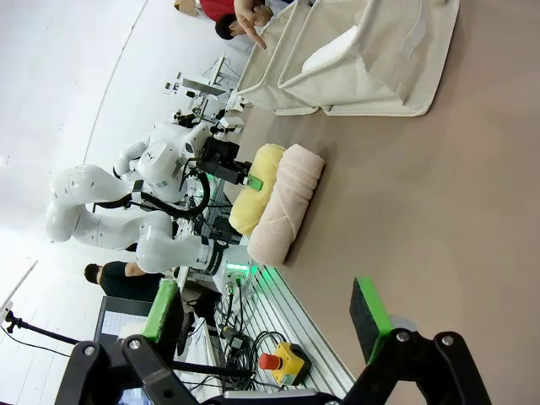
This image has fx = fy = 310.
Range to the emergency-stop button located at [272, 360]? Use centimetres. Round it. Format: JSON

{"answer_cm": 61}

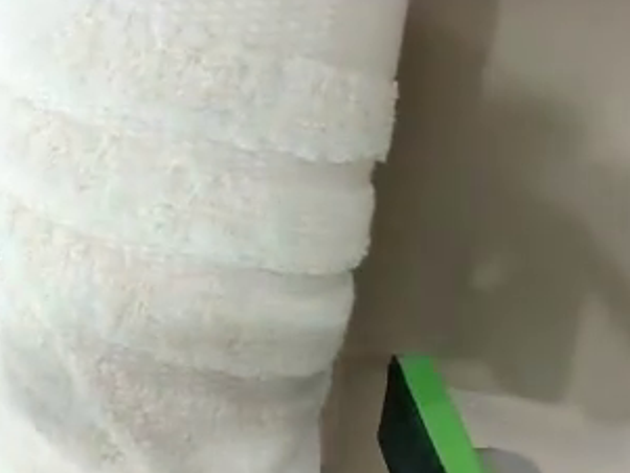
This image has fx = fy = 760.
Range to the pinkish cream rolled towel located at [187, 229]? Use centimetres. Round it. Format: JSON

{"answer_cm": 11}

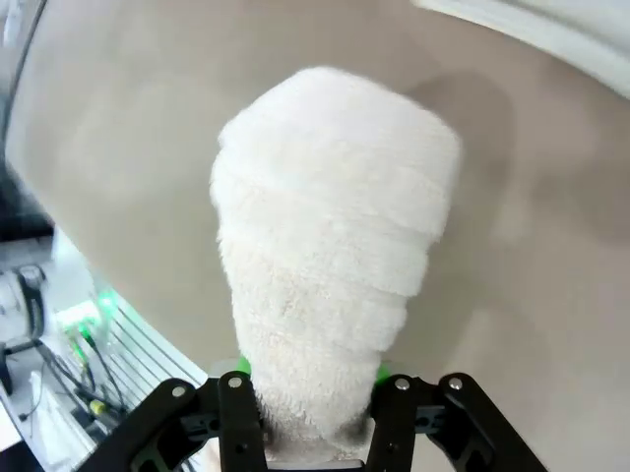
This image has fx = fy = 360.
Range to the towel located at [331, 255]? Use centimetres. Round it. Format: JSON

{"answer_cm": 9}

